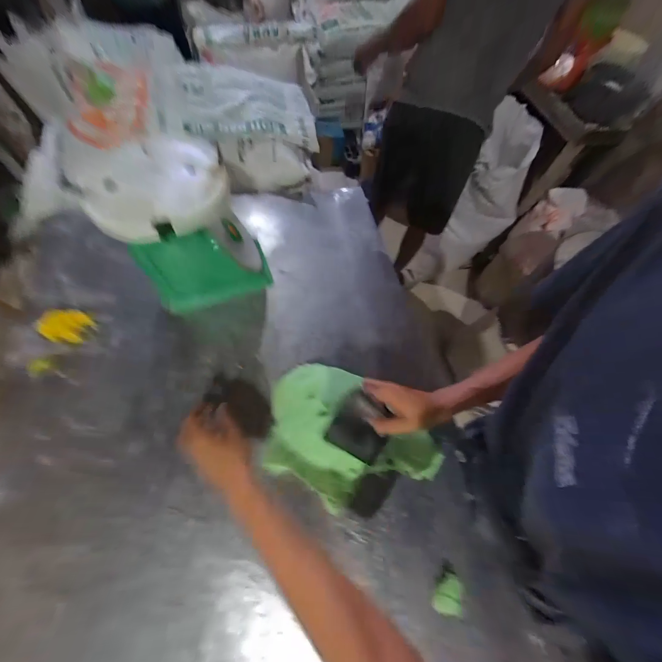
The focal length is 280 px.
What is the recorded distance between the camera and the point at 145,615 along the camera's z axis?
17.01 inches

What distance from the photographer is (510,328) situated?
47.21 inches

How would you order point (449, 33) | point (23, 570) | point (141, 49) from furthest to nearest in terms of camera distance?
point (141, 49)
point (449, 33)
point (23, 570)

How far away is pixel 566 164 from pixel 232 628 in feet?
6.26

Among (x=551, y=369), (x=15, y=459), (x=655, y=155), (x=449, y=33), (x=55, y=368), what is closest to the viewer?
(x=551, y=369)

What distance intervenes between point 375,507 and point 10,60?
2138mm

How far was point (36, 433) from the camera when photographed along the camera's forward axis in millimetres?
516

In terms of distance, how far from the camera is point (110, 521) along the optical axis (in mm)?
479

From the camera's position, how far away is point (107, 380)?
588 millimetres

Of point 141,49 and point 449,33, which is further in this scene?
point 141,49

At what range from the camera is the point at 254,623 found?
430mm

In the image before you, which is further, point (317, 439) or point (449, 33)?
point (449, 33)

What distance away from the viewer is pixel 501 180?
1.26 m

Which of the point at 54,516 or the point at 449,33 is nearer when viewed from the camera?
the point at 54,516

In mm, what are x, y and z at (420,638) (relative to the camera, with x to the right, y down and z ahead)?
(135, 463, 430)

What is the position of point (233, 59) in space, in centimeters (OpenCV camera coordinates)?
(-37.8, -105.3, 110.7)

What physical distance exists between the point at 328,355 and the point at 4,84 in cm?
193.8

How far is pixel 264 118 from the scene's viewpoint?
0.80m

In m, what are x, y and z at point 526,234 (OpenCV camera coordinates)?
(0.926, -0.458, 1.346)

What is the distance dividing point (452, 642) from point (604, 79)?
1879mm

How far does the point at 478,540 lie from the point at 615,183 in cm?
150.2

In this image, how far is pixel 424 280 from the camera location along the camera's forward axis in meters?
1.80

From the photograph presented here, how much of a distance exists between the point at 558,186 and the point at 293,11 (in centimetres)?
177.9
